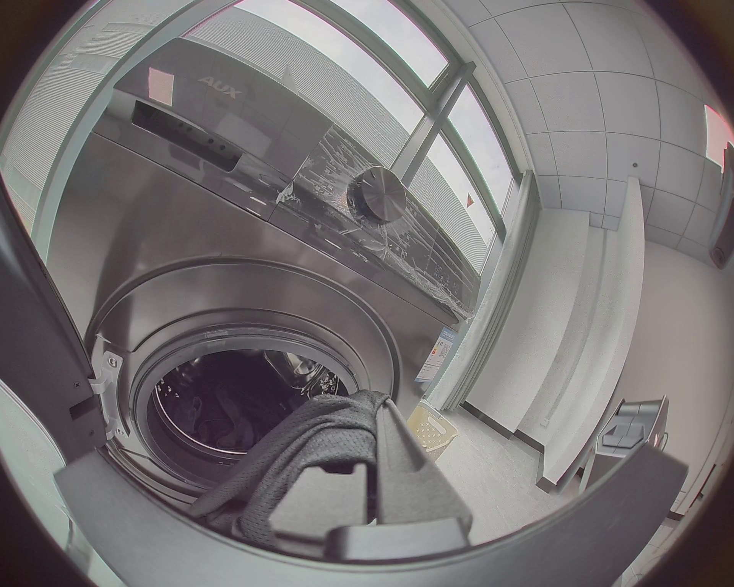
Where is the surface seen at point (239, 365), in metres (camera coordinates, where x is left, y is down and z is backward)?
(0.311, 0.181, -0.423)

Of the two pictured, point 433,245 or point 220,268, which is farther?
point 433,245

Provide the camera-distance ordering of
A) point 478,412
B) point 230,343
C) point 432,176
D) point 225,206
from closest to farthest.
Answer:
point 225,206
point 230,343
point 432,176
point 478,412

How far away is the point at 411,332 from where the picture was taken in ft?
0.937

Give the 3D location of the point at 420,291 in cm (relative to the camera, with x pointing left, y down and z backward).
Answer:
(-7.5, -0.2, -26.8)

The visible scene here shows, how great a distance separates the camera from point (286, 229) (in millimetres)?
161

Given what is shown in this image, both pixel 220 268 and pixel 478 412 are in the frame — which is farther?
pixel 478 412

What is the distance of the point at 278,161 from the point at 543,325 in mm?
2598

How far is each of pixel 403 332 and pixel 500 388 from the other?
2339 mm

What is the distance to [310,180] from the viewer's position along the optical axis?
15.3cm

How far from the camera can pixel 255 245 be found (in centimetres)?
15.4

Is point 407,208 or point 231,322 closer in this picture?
point 231,322

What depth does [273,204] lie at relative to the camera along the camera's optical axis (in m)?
0.149

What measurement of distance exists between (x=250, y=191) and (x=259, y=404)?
0.449 m

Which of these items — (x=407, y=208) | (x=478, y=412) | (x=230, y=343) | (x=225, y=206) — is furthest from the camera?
(x=478, y=412)

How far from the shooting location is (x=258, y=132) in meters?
0.120

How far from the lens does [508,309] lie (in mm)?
1976

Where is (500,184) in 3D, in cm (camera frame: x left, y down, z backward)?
(-148.4, -119.3, -175.8)

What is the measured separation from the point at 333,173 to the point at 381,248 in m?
0.089

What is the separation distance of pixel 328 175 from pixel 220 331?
175 millimetres

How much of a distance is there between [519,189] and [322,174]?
266.7 centimetres

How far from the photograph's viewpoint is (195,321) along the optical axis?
0.146 metres

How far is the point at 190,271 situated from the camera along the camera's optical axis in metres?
0.133
